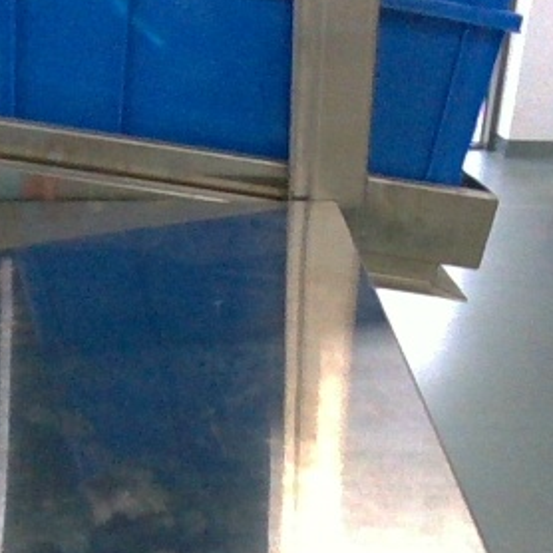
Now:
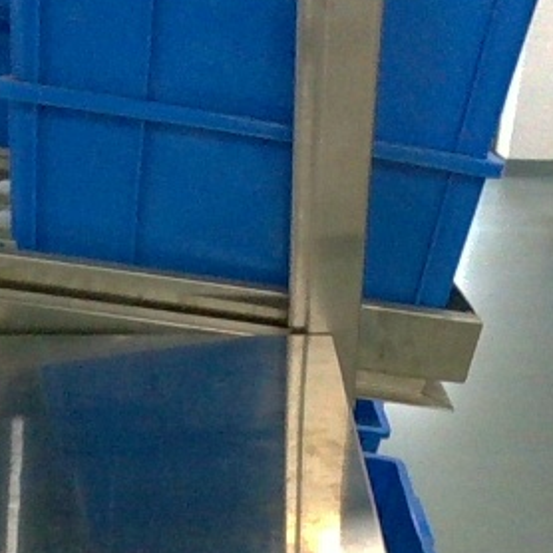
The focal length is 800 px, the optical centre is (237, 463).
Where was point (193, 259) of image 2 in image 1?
[186, 131]
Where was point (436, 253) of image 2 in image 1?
[448, 124]
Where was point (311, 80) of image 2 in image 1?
out of view
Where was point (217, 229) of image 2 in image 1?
[211, 96]
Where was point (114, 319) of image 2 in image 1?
[99, 186]
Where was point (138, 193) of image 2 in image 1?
[125, 55]
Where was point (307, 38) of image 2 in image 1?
out of view
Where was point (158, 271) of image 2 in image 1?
[147, 140]
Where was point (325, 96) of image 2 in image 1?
out of view
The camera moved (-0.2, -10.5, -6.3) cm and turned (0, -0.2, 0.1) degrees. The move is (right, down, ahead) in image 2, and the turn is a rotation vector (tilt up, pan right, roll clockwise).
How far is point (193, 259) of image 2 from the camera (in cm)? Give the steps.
Match in image 1: (186, 131)
Lens distortion: small
Corrected for the turn = (186, 131) rotated by (0, 0.2, -0.1) degrees = (188, 131)
Parallax in y = 131 − 259 = -128 px
Pixels from centre = 131 − 463 = -332 px
Depth = (focal length × move down − pixels from centre × move ahead) ÷ parallax = (800 × (-10.5) − (-332) × (-6.3)) ÷ (-128) = (-8400 − 2091.6) ÷ (-128) = -10491.6 ÷ (-128) = 82.0 cm
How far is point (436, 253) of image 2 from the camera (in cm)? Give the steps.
Match in image 1: (448, 124)
Lens distortion: small
Corrected for the turn = (448, 124) rotated by (0, 0.2, -0.1) degrees = (450, 123)
Parallax in y = 123 − 253 = -130 px
Pixels from centre = 123 − 463 = -340 px
Depth = (focal length × move down − pixels from centre × move ahead) ÷ parallax = (800 × (-10.5) − (-340) × (-6.3)) ÷ (-130) = (-8400 − 2142) ÷ (-130) = -10542 ÷ (-130) = 81.1 cm
